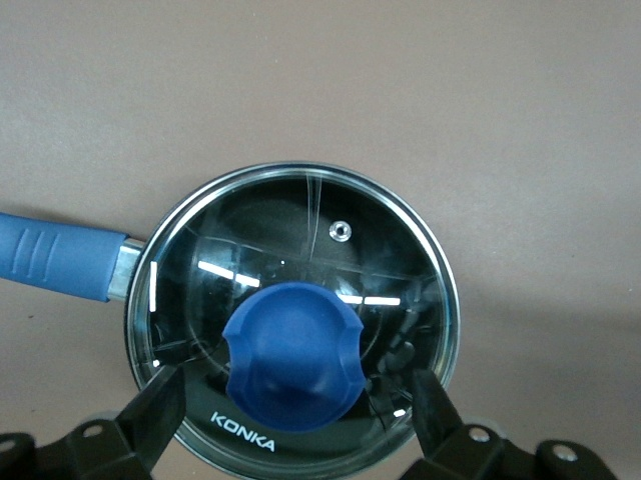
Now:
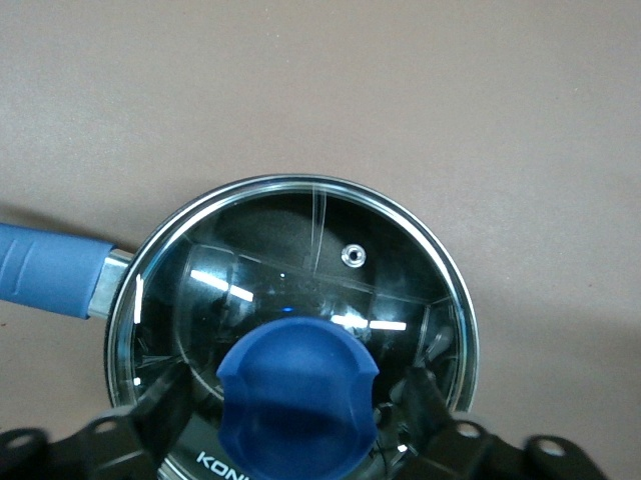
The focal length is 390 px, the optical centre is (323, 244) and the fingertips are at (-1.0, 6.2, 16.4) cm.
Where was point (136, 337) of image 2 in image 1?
[153, 323]
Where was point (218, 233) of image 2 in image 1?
[221, 223]
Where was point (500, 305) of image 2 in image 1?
[487, 278]
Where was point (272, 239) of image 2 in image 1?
[271, 226]
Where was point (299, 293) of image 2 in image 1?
[298, 275]
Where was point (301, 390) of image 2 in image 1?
[297, 347]
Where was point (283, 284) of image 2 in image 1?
[284, 269]
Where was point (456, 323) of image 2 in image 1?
[438, 293]
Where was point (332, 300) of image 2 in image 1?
[326, 279]
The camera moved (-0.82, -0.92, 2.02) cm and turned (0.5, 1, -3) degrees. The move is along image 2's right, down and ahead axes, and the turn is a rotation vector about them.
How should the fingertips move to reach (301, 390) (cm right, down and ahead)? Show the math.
In image 1: (297, 347)
Lens distortion: small
With the camera's turn undone = (297, 347) rotated by (-0.5, -1, 3) degrees = (285, 349)
Parallax in y = 349 - 390 = -41 px
Pixels from centre = 349 - 244 = 105 px
Depth = (focal length * move down - pixels from centre * move ahead) / parallax = (390 * (-0.92) - 105 * 2.02) / (-41) = (-358.8 - 212.1) / (-41) = -570.9 / (-41) = 13.9 cm
Right of the camera = (x - centre x) * depth / focal length = (301 - 323) * 13.9 / 390 = -0.8 cm
Down from the camera = (y - centre y) * depth / focal length = (390 - 244) * 13.9 / 390 = 5.2 cm
Offset = (right, down, depth) - fingertips = (-0.8, 5.2, 13.9) - (-1.0, 6.2, 16.4) = (0.2, -1.0, -2.5) cm
Between the fingers? maybe
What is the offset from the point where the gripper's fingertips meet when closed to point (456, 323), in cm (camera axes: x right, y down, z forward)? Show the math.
In image 1: (438, 293)
Lens distortion: small
With the camera's turn undone = (438, 293) rotated by (-0.5, -1, 3) degrees = (428, 302)
Parallax in x = 428 - 456 = -28 px
Pixels from centre = 428 - 323 = 105 px
Depth = (focal length * move right - pixels from centre * move ahead) / parallax = (390 * (-0.82) - 105 * 2.02) / (-28) = (-319.8 - 212.1) / (-28) = -531.9 / (-28) = 19.0 cm
Right of the camera = (x - centre x) * depth / focal length = (456 - 323) * 19.0 / 390 = 6.5 cm
Down from the camera = (y - centre y) * depth / focal length = (323 - 244) * 19.0 / 390 = 3.8 cm
Offset = (right, down, depth) - fingertips = (6.5, 3.8, 19.0) - (-1.0, 6.2, 16.4) = (7.5, -2.4, 2.6) cm
Between the fingers? no
